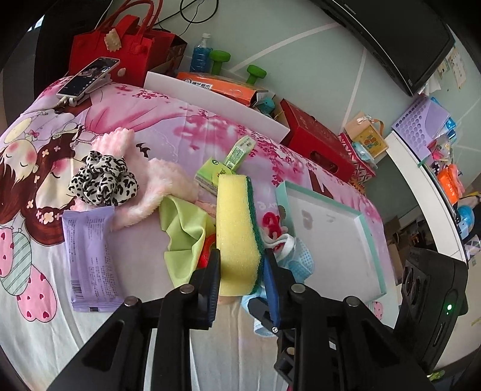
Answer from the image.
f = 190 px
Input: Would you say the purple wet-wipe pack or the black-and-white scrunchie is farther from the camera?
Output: black-and-white scrunchie
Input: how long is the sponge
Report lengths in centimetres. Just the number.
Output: 10.0
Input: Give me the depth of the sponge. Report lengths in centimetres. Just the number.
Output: 12.5
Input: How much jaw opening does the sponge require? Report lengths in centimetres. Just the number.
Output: 3.1
